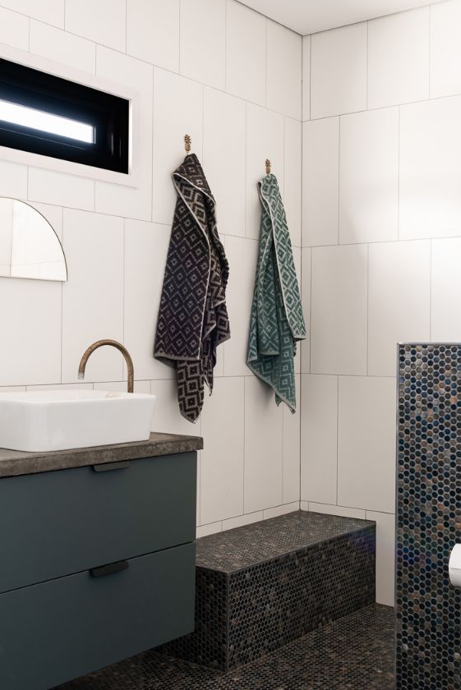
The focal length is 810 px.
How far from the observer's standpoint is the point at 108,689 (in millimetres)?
2699

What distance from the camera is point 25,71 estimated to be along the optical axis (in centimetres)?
263

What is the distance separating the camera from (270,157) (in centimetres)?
375

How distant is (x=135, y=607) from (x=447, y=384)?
1.13m

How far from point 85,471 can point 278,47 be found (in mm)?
2455

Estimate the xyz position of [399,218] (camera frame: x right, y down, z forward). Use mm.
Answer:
(761, -571, 3658)

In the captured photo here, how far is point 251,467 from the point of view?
3615 millimetres

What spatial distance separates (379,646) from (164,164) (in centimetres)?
203

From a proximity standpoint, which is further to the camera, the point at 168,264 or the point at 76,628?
the point at 168,264

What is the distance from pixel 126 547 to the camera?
2305mm

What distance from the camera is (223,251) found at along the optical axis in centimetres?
323

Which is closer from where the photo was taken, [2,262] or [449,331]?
[2,262]

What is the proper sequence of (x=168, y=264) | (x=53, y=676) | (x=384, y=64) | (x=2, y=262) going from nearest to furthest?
(x=53, y=676), (x=2, y=262), (x=168, y=264), (x=384, y=64)

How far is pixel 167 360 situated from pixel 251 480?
2.61 feet

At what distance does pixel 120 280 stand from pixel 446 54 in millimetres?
1776

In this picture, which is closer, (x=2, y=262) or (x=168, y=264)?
(x=2, y=262)

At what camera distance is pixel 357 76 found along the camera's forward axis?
3791mm

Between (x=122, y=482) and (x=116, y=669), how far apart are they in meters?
0.97

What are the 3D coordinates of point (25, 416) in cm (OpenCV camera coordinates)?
(-53, 19, 211)

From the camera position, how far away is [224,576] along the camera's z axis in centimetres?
285

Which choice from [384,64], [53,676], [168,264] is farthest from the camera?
[384,64]

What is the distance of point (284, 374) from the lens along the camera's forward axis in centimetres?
363

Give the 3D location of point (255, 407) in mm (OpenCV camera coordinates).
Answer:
(113, 277, 3643)
